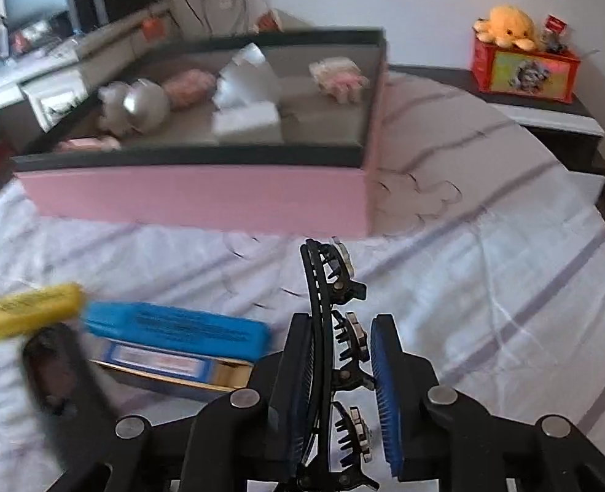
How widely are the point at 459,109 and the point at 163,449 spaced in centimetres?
32.8

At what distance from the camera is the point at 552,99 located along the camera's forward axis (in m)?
0.930

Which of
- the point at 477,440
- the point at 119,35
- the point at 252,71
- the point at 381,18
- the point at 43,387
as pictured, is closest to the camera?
the point at 477,440

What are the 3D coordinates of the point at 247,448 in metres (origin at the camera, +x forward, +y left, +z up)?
(0.067, 0.011, -0.040)

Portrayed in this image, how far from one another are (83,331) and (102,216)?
3.73 inches

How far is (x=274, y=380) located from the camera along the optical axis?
8.5 centimetres

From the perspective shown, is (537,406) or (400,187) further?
(400,187)

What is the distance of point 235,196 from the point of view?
0.681 feet

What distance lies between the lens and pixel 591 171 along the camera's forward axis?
885 mm

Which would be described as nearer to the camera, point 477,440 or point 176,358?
point 477,440

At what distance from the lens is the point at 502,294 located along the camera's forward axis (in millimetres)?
167

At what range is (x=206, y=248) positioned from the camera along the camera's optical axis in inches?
8.68

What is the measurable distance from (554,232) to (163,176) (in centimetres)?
23.3

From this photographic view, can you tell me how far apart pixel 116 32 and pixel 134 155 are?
106.5cm

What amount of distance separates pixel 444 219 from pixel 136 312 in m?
0.176

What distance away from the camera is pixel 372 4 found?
3.463 feet

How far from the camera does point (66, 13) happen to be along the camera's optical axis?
1114mm

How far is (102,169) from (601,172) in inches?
48.96

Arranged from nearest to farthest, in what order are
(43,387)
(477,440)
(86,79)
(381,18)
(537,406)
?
(477,440) < (537,406) < (43,387) < (86,79) < (381,18)

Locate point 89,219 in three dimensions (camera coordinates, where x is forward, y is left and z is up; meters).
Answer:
(0.256, 0.163, 0.018)

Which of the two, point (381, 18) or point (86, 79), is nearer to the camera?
point (86, 79)

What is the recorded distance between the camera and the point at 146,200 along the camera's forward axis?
0.742 ft

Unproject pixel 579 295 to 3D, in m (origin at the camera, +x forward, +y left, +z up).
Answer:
(0.157, -0.142, -0.027)
